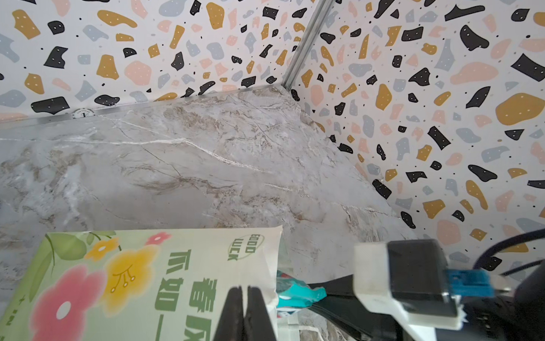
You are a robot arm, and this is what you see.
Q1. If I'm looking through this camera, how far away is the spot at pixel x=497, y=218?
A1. Around 614 millimeters.

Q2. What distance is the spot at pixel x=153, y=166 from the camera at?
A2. Around 465 millimeters.

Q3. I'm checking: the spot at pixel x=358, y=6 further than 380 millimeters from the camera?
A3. Yes.

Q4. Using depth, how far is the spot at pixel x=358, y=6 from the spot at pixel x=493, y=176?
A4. Around 490 millimeters.

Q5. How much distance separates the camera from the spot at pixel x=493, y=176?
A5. Around 596 millimeters.

